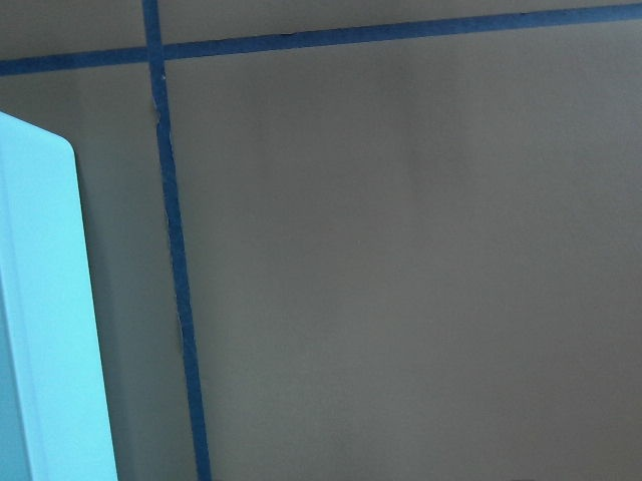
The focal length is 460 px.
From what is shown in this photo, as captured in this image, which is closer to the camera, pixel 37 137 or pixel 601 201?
pixel 37 137

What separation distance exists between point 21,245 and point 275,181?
154 millimetres

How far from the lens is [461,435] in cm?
33.9

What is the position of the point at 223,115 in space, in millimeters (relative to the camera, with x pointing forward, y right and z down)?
(317, -68, -84)

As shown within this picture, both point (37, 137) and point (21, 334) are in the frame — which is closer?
point (21, 334)

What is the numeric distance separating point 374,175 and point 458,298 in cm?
10.6

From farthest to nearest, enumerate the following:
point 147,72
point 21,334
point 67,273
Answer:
point 147,72 > point 67,273 > point 21,334

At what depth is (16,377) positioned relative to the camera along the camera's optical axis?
0.224 metres

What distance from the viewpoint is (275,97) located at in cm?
31.7

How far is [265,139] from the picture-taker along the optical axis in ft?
1.047

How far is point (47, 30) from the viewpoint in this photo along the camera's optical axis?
31.1 cm

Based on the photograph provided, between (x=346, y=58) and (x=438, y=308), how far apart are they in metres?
0.185

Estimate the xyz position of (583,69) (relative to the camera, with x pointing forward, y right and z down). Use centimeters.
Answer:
(31.8, 18.0, -11.7)

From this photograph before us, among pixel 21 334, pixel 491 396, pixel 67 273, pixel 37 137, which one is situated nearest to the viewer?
pixel 21 334

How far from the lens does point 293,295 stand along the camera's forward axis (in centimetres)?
32.9

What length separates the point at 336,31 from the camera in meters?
0.313

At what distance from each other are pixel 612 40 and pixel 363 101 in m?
0.176

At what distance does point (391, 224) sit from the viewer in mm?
326

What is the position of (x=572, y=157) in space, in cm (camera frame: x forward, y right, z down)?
(32.3, 17.4, -5.7)

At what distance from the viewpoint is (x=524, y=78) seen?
318mm

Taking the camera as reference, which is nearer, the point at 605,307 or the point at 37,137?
the point at 37,137

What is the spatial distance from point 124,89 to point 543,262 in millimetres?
314

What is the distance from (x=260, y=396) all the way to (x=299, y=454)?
2.06 inches
